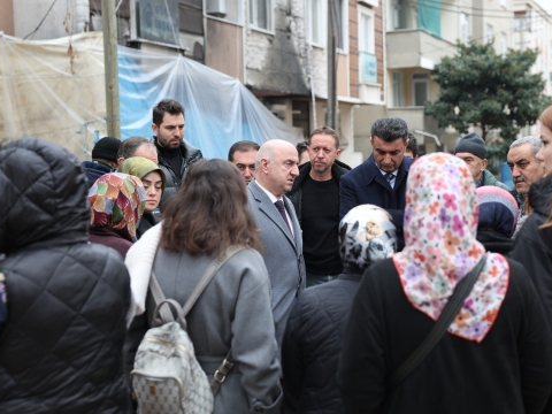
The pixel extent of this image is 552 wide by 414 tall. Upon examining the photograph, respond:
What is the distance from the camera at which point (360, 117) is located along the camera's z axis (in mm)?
28207

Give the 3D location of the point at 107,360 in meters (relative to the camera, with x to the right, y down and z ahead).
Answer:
(-0.63, 0.57, 2.93)

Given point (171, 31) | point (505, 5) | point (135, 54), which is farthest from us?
point (505, 5)

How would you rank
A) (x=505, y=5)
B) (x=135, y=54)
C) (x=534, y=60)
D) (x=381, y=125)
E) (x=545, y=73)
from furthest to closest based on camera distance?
(x=545, y=73), (x=505, y=5), (x=534, y=60), (x=135, y=54), (x=381, y=125)

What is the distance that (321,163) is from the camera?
20.4 ft

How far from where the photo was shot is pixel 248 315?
3240mm

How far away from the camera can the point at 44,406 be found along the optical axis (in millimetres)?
2805

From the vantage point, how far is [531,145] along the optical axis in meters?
5.37

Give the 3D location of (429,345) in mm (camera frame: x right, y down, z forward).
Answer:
(526, 475, 2648)

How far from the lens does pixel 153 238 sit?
3.46 meters

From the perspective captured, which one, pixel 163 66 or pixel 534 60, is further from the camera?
pixel 534 60

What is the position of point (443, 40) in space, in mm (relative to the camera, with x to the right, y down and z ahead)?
(6777, -6734, 31269)

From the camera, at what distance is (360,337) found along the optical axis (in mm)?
2705

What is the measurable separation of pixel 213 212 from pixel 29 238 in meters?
0.81

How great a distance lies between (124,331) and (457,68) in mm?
25482

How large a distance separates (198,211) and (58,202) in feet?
2.20

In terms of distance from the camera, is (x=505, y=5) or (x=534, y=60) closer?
(x=534, y=60)

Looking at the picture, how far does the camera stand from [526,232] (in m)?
3.03

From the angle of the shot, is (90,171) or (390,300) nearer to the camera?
(390,300)

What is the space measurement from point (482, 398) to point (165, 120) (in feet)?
15.3

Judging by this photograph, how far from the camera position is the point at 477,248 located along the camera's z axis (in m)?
2.65

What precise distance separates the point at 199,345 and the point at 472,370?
3.96 feet

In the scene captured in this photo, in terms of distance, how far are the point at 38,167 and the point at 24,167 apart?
47 millimetres
